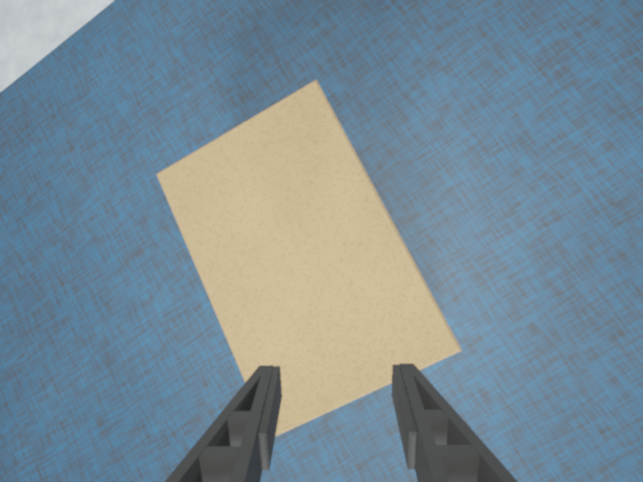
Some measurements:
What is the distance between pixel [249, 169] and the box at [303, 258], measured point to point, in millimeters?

Best guess: 39 mm.

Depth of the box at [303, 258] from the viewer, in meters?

Roughly 0.140 m from the viewpoint.

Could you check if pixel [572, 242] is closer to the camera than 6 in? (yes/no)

No.

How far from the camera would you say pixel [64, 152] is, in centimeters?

Close to 25.7 cm.

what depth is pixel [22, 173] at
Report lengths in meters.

I'd estimate 0.262 m.

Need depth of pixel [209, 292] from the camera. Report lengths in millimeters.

Depth: 146 mm.

